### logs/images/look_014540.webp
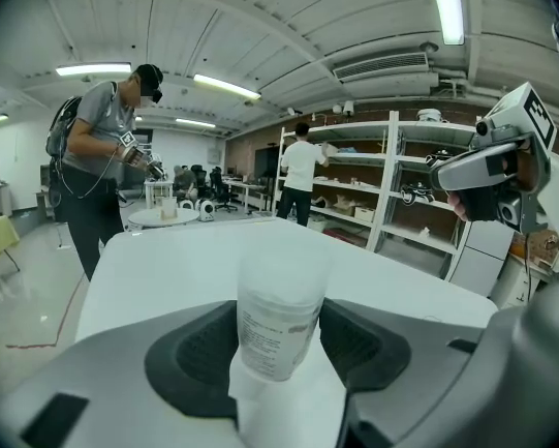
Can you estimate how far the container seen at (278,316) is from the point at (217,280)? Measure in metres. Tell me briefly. About 0.23 metres, straight-line.
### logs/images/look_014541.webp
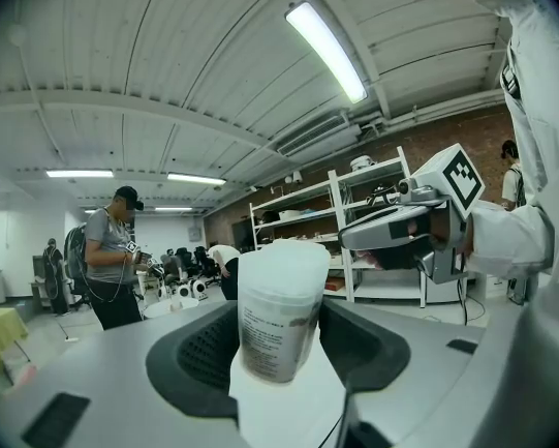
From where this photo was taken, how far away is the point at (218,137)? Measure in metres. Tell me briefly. Estimated at 2.45 metres.
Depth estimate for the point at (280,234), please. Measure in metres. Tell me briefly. That's 3.98 metres.
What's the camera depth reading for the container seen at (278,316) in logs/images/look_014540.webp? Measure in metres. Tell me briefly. I'd say 0.06 metres.
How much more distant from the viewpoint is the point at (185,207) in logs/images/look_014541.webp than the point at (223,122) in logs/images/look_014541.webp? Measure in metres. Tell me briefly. Around 3.18 metres, I think.
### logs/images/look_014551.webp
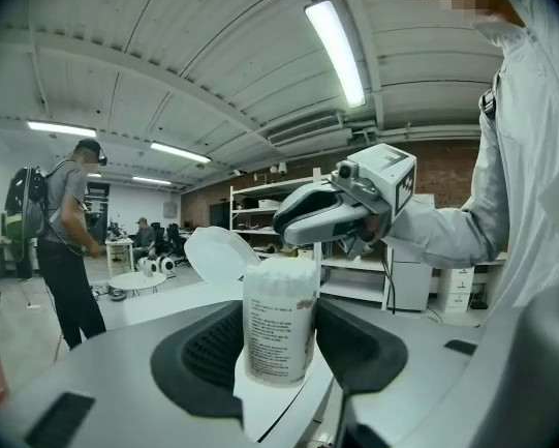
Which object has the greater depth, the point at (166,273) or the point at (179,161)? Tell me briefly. I'd go with the point at (179,161).
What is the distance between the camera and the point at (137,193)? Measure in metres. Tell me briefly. Approximately 4.72 metres.
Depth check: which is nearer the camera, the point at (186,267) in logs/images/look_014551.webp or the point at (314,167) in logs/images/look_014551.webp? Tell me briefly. The point at (314,167) in logs/images/look_014551.webp is closest.
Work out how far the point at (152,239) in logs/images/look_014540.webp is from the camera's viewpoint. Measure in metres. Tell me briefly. Maybe 0.35 metres.
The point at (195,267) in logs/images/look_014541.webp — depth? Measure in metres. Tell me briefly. 6.01 metres or so.
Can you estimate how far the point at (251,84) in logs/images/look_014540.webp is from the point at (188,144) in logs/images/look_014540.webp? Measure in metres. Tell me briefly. Approximately 3.81 metres.
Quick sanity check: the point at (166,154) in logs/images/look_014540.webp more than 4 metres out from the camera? Yes.
